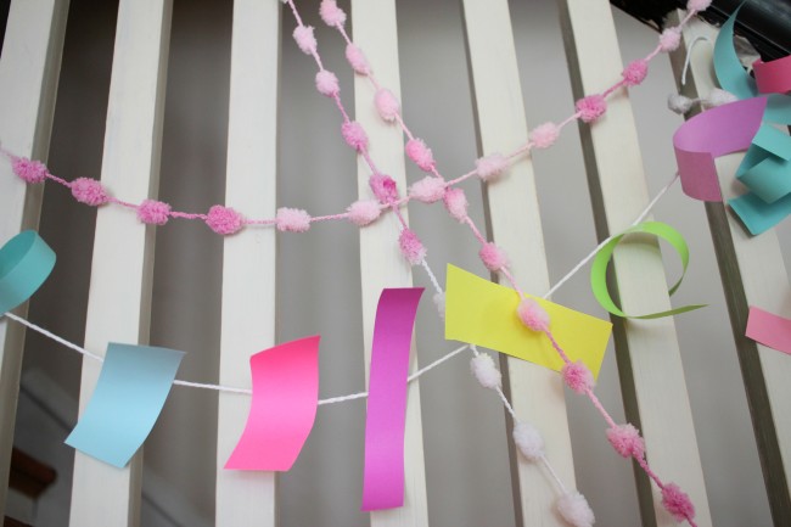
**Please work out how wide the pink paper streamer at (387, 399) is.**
I'd estimate 2 centimeters.

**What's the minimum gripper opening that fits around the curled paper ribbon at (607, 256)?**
I'd estimate 7 centimeters.

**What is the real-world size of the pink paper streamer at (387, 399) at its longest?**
Probably 13 centimeters.

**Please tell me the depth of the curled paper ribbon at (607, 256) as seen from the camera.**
Around 57 centimeters.

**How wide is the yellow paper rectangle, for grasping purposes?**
4 centimeters or so.

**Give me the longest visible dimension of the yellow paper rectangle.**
Approximately 10 centimeters.

